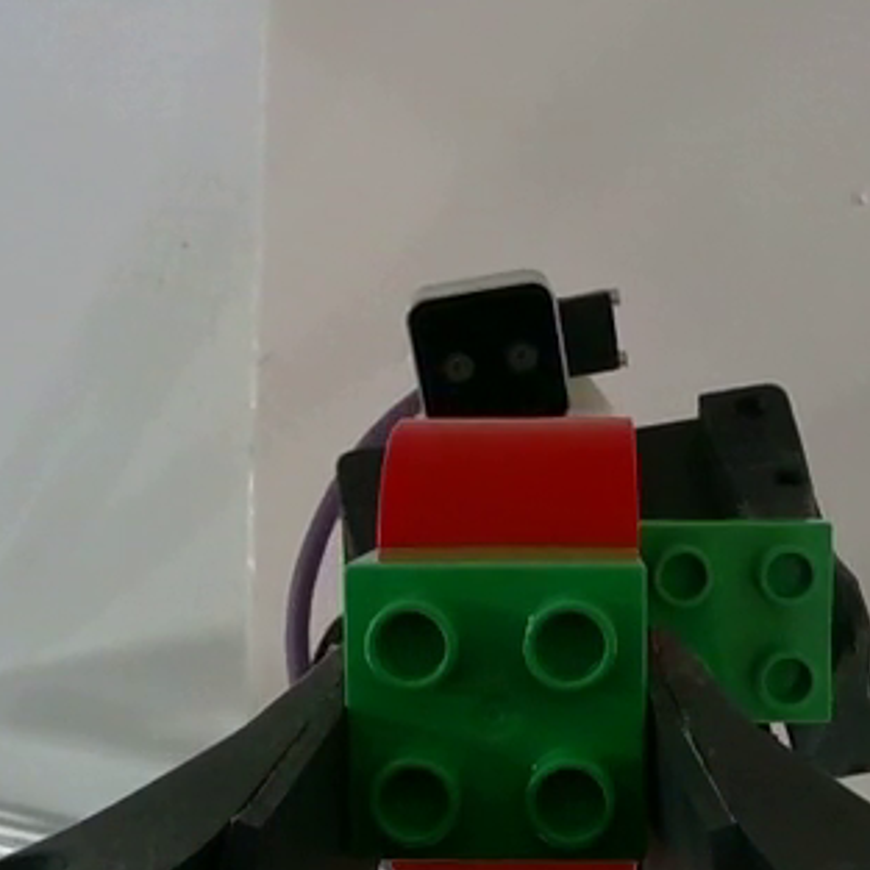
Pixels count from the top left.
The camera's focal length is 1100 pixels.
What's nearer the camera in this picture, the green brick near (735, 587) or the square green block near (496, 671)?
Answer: the square green block
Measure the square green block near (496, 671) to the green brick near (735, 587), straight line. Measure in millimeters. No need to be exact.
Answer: 65 millimeters
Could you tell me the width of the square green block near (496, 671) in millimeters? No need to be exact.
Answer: 31 millimeters
